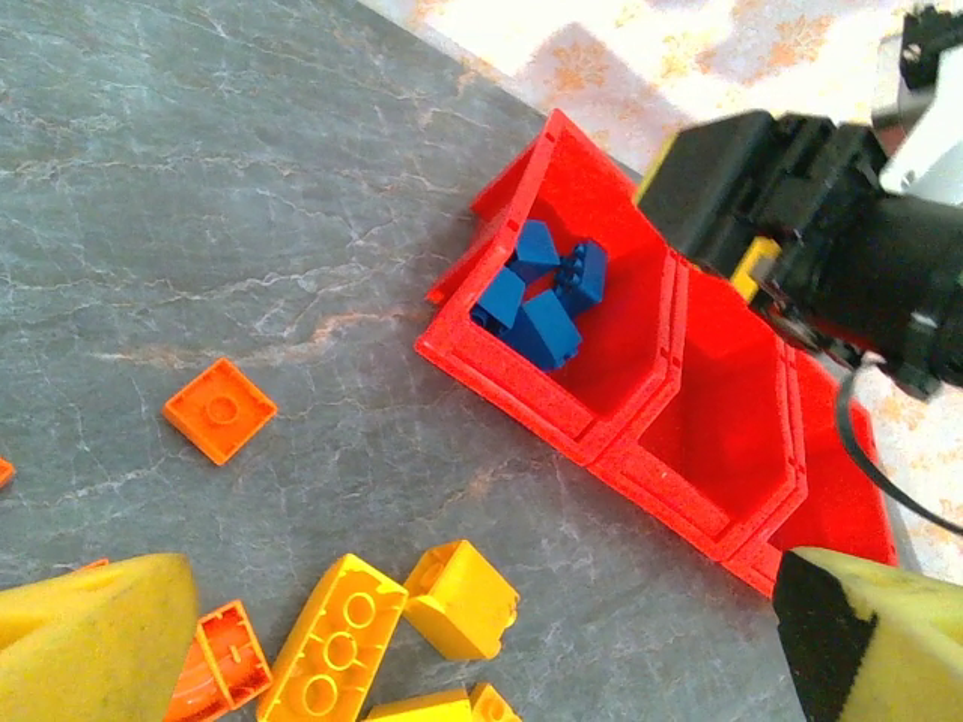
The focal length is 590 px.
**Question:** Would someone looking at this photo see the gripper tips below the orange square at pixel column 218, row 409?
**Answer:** yes

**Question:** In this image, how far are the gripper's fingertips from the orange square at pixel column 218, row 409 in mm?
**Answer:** 181 mm

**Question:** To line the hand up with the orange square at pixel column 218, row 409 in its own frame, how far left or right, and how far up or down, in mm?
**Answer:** left 107 mm and down 50 mm

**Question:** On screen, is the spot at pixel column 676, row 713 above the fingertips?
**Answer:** no

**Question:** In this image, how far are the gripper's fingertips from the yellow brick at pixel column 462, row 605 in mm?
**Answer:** 166 mm

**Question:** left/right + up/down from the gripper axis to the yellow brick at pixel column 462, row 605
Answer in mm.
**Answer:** left 8 mm and down 126 mm

